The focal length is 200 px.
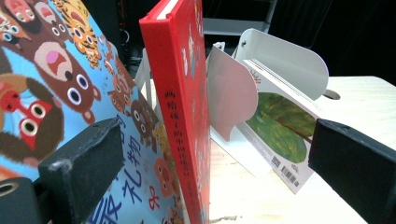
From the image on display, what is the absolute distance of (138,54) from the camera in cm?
187.2

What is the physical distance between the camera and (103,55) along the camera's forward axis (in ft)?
0.61

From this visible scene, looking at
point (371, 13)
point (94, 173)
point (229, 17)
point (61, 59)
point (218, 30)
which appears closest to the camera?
point (94, 173)

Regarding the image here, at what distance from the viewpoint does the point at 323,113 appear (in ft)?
0.75

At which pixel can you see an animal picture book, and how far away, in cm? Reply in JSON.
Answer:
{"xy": [57, 93], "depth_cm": 11.4}

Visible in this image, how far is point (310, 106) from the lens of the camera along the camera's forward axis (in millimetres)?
234

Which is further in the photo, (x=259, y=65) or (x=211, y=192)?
(x=259, y=65)

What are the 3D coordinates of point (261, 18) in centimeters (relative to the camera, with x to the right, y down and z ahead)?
(69.1, -101.2, 217.7)

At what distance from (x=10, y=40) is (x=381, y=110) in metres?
0.66

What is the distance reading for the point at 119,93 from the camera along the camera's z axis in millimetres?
193

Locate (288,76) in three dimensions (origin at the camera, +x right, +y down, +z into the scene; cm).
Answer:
(13.5, -5.3, 29.8)

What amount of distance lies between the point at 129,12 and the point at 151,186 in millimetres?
1912

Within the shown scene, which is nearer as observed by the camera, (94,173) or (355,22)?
(94,173)

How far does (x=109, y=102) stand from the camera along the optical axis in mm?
170

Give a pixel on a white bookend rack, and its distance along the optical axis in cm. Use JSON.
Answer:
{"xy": [291, 65], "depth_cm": 29.1}

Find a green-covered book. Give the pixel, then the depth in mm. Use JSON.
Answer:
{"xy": [281, 127], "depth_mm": 280}

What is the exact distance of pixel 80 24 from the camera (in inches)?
6.54

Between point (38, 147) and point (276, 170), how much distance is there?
30.4cm

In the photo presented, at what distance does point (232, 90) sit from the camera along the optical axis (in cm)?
27.0

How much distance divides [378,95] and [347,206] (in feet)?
1.35
